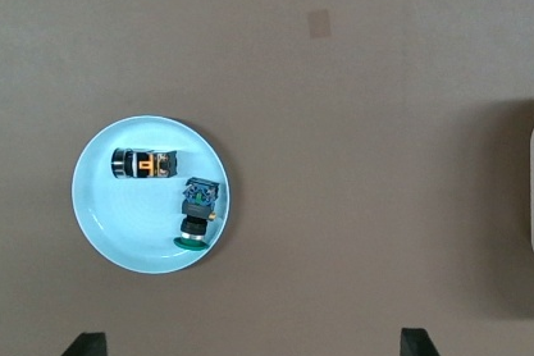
If the camera had to face away from the orange switch, which way would it rotate, left or right?
(A) left
(B) right
Answer: B
If the wrist turned the camera away from the light blue plate at pixel (105, 224), would it be turning left or right?
(A) left
(B) right
Answer: B
